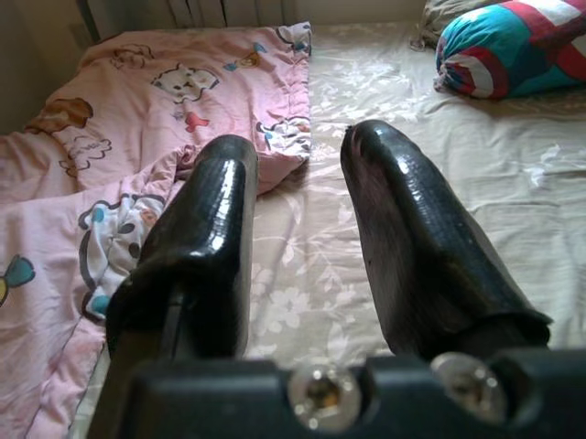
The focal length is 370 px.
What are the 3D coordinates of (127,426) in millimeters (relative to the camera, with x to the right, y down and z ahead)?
(-22, 29, 50)

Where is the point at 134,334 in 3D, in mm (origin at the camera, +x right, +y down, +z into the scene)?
(-30, 23, 71)

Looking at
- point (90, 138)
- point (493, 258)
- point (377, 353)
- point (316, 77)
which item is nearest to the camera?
point (493, 258)

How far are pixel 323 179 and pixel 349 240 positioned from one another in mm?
157

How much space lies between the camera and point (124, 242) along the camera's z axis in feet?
1.684

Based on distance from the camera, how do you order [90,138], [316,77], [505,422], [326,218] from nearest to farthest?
[505,422] → [326,218] → [90,138] → [316,77]

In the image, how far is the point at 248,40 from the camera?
1104mm

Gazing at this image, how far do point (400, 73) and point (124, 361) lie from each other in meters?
1.070

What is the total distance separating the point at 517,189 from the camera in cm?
64.5

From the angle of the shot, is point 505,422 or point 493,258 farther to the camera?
point 493,258

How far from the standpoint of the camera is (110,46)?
1.098 metres

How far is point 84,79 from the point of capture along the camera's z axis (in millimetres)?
999

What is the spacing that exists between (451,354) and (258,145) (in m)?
0.686

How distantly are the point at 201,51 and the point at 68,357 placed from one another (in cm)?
93.6

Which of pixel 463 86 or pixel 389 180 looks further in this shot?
pixel 463 86

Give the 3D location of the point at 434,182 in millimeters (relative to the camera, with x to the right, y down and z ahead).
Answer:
(28, -6, 72)

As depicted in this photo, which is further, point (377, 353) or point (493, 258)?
point (377, 353)

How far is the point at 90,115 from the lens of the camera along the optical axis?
33.25 inches

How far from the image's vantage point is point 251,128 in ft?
2.599

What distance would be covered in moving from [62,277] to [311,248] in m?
0.338

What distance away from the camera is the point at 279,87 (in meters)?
0.929

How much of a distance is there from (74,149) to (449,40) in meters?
0.860

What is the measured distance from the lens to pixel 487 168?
2.260 feet
